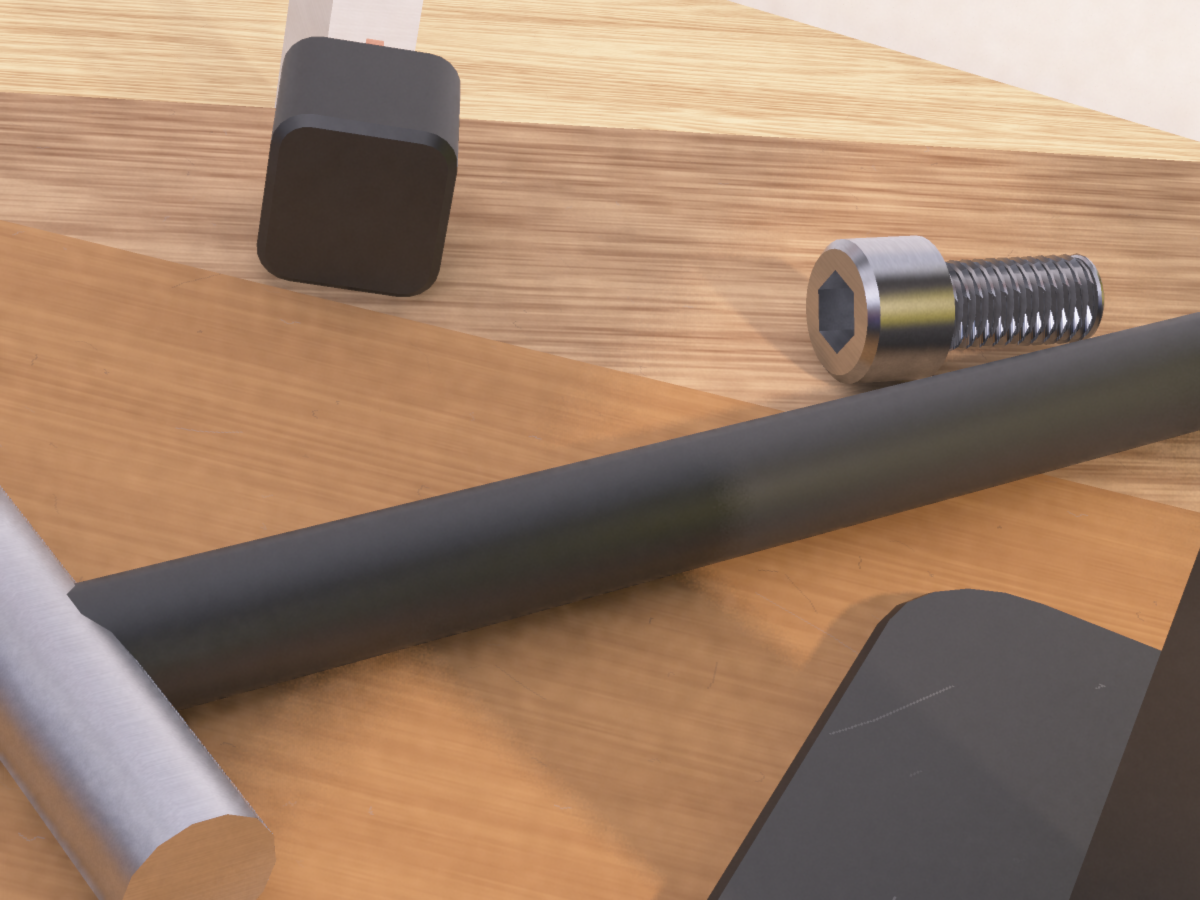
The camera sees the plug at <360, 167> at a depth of 0.60 meters.
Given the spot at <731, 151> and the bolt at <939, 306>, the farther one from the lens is the spot at <731, 151>.
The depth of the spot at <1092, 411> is 0.59 meters.
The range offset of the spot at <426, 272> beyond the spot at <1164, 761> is 0.22 meters.
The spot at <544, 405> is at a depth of 0.59 meters.
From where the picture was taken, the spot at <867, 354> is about 0.60 meters away.
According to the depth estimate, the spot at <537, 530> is 0.51 meters from the camera.
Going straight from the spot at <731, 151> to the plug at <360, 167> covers 0.13 meters.
